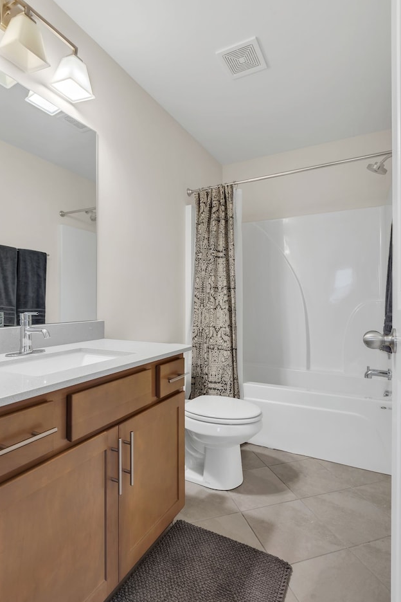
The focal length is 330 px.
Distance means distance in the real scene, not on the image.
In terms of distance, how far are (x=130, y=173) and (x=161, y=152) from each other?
0.45 m

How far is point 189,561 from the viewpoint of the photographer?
1.35 meters

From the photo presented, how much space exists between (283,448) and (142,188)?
2014 mm

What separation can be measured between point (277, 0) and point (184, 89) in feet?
2.59

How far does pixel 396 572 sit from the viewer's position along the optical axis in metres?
0.73

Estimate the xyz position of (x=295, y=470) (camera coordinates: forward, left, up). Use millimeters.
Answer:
(2086, -593, -1061)

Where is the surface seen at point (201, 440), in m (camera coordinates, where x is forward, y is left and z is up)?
(1.87, -0.01, -0.78)

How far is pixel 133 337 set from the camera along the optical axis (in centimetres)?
205

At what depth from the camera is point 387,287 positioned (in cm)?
204

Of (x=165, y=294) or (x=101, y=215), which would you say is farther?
(x=165, y=294)

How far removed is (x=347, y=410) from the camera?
84.4 inches

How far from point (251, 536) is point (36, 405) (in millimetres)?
1230

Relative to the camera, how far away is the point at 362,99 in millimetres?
2364

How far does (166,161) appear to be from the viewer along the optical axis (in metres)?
2.44

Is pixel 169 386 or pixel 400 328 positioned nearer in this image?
pixel 400 328

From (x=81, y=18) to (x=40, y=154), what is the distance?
2.56ft

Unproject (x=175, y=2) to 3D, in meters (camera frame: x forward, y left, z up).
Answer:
(1.59, 0.12, 1.41)

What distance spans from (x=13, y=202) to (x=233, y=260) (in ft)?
4.89

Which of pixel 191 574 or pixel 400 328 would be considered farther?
pixel 191 574

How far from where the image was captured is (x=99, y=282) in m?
1.82

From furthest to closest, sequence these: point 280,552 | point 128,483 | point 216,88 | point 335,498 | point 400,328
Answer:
point 216,88 > point 335,498 > point 280,552 > point 128,483 > point 400,328

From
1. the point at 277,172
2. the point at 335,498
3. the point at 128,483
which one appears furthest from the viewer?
the point at 277,172

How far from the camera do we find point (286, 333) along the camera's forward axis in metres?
3.09
